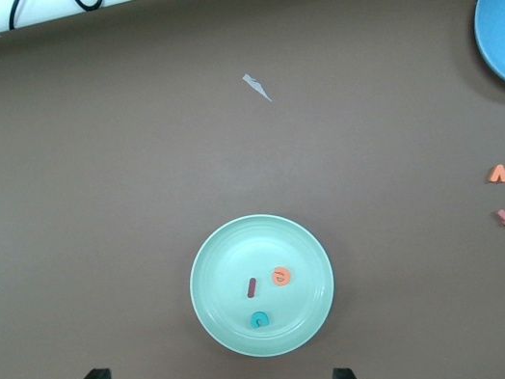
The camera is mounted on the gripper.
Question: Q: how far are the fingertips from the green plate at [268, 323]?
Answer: 377 mm

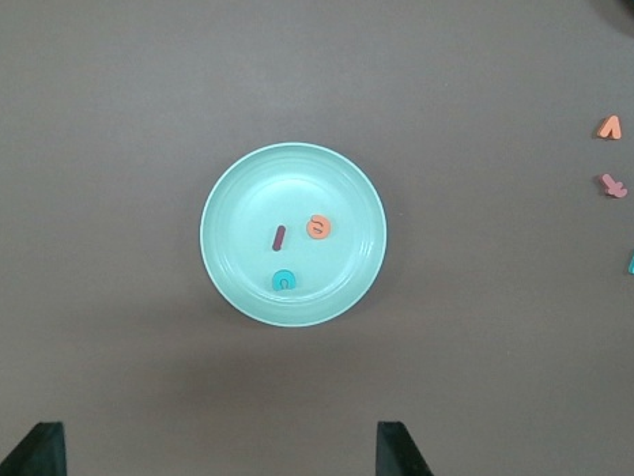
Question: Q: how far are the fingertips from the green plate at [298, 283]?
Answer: 425 mm

